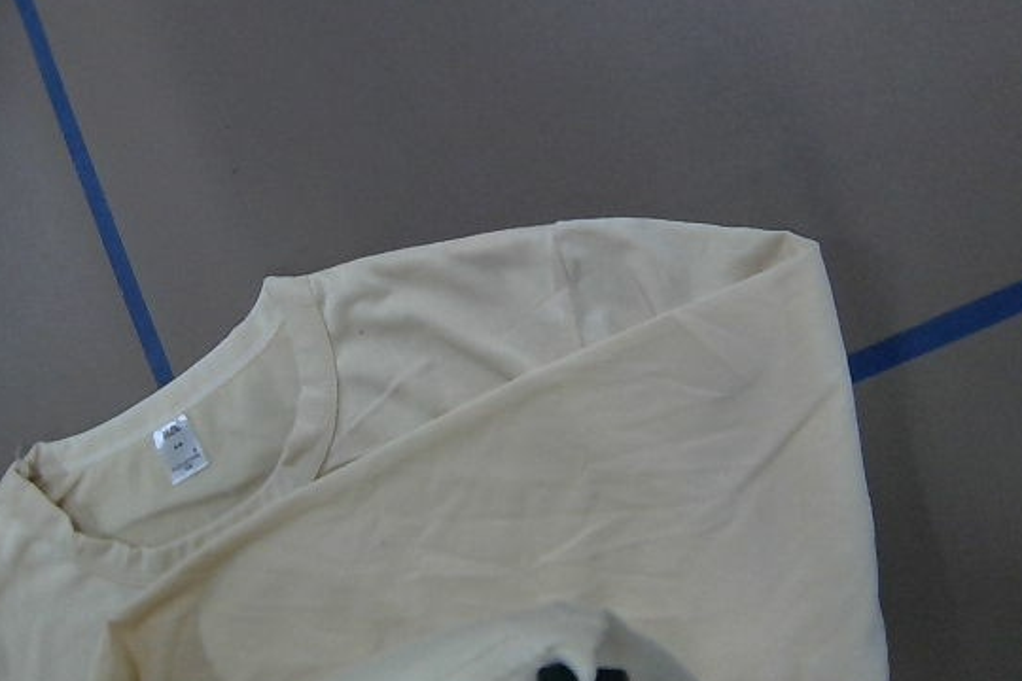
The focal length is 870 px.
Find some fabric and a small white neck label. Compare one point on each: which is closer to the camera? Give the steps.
Fabric: pixel (595, 415), depth ~ 33.2 cm
Small white neck label: pixel (175, 439), depth ~ 39.7 cm
Comparison: 33.2 < 39.7
Closer: fabric
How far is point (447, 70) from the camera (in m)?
0.367
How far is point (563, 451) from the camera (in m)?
0.337
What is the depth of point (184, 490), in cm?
39.4
